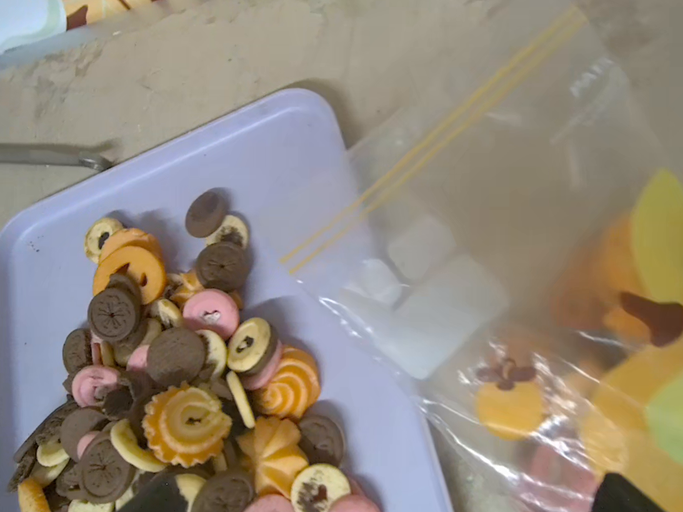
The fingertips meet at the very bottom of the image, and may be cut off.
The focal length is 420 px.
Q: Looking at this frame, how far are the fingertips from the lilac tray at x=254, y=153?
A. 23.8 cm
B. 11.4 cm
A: A.
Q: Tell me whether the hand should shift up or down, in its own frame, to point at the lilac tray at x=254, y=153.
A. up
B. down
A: A.
